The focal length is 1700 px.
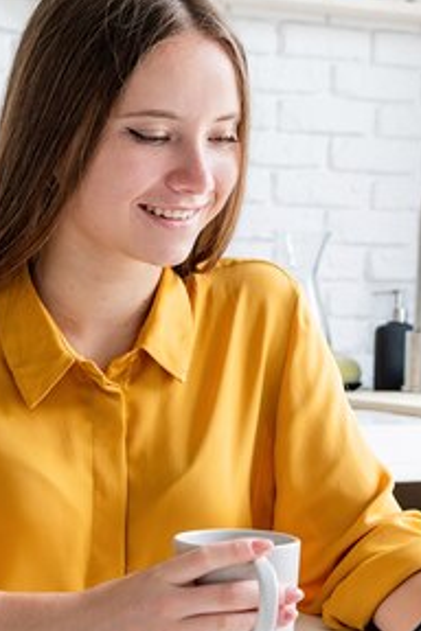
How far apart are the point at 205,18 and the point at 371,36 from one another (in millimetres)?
2121

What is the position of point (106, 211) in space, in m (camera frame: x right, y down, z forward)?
(-0.09, -0.09, 1.52)

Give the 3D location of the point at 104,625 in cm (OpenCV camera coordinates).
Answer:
(-7, 22, 120)

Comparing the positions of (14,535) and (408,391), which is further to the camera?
(408,391)

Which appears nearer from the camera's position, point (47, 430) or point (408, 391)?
point (47, 430)

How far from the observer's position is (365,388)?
3532mm

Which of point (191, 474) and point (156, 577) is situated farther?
point (191, 474)

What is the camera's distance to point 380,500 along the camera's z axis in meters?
1.57

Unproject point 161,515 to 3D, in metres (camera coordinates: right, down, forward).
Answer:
(-0.04, 0.18, 1.54)

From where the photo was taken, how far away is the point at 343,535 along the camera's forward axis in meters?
1.55

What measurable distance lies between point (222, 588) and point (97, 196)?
0.49m

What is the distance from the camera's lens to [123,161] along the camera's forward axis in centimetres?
151

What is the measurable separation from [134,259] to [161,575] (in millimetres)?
467

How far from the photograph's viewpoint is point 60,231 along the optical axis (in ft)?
5.20

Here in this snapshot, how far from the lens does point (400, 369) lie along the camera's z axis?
3.41 meters

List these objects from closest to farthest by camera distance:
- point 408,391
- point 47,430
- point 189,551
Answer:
point 189,551 → point 47,430 → point 408,391

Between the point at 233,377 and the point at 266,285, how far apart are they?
122 mm

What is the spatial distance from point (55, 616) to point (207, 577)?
0.14m

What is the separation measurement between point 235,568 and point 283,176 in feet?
8.05

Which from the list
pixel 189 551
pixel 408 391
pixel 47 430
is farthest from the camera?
pixel 408 391

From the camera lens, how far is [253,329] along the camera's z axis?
1.65 m

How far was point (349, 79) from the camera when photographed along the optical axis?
363 cm

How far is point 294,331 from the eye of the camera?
1669 mm
